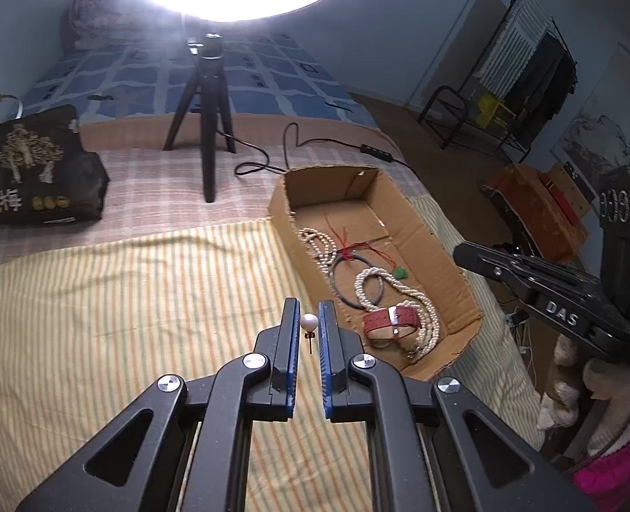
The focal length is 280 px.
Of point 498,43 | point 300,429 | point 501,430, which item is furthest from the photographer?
point 498,43

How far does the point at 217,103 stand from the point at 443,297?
370 mm

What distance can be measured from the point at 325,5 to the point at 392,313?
1669 mm

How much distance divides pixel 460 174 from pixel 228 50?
4.794 ft

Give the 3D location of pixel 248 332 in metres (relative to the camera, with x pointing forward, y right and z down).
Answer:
(0.252, -0.063, 0.074)

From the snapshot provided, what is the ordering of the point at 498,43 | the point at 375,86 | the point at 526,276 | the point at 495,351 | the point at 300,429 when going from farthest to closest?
the point at 375,86 → the point at 498,43 → the point at 495,351 → the point at 300,429 → the point at 526,276

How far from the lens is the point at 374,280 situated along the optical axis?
0.34 metres

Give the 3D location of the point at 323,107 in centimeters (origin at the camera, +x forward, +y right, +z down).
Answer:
(62.6, 2.5, -37.3)

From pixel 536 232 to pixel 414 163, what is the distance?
2.816 ft

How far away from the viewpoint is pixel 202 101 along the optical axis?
0.26 meters

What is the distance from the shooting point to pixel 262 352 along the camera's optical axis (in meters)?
0.09

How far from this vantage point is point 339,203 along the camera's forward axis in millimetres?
392

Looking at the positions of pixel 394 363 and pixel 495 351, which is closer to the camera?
pixel 394 363

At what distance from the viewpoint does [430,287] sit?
349 millimetres

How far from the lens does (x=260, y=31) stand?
1008mm

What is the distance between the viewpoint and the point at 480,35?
1.37 metres

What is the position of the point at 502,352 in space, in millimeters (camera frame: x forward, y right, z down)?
(352, 305, 162)

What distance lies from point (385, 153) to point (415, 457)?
0.57m

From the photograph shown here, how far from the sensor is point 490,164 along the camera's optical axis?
6.421 feet

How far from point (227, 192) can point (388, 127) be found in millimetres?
1481

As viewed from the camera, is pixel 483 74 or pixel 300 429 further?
pixel 483 74

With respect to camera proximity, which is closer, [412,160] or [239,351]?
[239,351]

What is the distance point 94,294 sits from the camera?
20.7cm
